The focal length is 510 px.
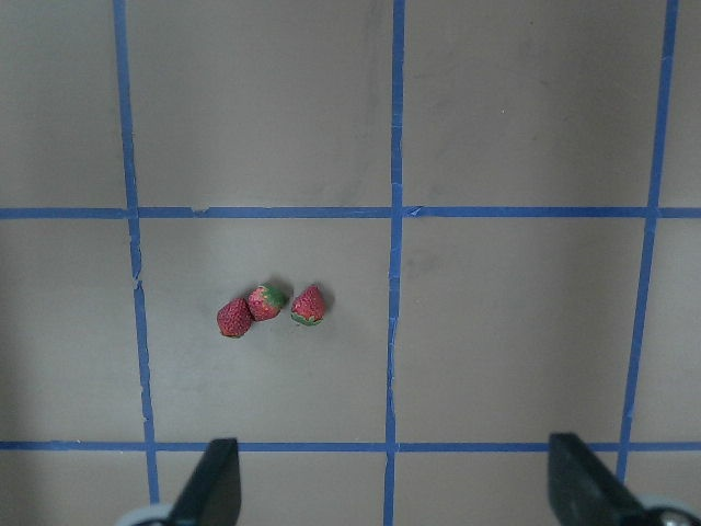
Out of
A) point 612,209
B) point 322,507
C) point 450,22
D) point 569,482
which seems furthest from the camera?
point 322,507

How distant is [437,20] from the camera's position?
44.0 cm

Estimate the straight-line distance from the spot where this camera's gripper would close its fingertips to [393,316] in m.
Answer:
0.331

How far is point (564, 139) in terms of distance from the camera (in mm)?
459

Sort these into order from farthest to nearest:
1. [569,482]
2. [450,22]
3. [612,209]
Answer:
[612,209], [450,22], [569,482]

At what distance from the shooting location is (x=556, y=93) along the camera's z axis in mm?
452

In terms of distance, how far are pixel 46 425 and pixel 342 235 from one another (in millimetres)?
353

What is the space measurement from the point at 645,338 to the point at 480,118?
0.877ft

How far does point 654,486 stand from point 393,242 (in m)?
0.373

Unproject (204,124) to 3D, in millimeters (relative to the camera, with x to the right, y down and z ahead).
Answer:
(-132, -126, 456)

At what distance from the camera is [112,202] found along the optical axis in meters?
0.467

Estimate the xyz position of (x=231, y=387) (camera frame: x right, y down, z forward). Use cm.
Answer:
(-11.9, 12.1, 50.2)

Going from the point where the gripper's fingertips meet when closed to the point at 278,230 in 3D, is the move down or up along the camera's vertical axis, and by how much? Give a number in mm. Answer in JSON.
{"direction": "up", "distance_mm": 90}

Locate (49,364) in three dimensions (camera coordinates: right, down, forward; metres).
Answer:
(-0.295, 0.097, 0.495)

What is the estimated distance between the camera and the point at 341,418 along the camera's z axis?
50.8 cm

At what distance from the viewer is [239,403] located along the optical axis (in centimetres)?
50.5

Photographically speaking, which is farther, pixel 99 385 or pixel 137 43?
pixel 99 385

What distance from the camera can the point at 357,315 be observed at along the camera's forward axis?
48.9 centimetres

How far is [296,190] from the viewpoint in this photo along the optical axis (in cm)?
46.7

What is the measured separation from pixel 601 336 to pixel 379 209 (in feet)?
0.819

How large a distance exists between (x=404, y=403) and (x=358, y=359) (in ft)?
0.212

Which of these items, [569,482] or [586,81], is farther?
[586,81]

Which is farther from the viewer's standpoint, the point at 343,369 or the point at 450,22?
the point at 343,369

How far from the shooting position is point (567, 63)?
1.467 feet

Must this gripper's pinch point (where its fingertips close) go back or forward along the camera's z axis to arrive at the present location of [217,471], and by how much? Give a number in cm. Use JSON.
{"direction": "back", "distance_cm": 3.5}

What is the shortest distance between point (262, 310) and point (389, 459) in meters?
0.205

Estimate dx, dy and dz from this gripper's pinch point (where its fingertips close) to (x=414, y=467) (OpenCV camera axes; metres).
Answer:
(0.052, 0.149, 0.358)
